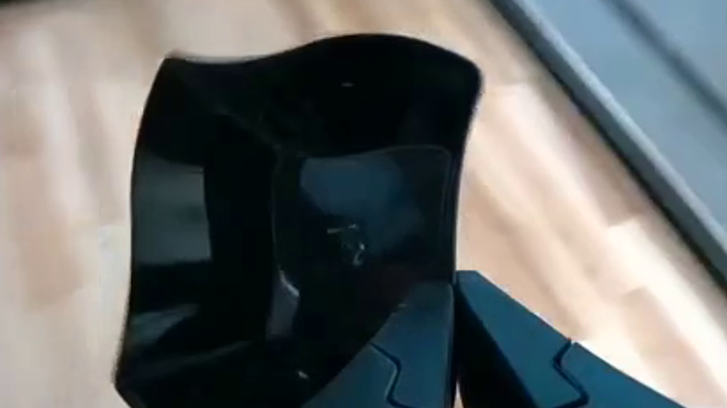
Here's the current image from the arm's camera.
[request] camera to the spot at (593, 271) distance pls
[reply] ~17.9 inches.
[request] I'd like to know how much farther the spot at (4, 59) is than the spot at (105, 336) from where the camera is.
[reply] ~5.3 inches.
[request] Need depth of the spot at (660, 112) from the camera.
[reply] ~65.8 inches.
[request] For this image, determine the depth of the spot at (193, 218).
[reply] ~6.1 inches.
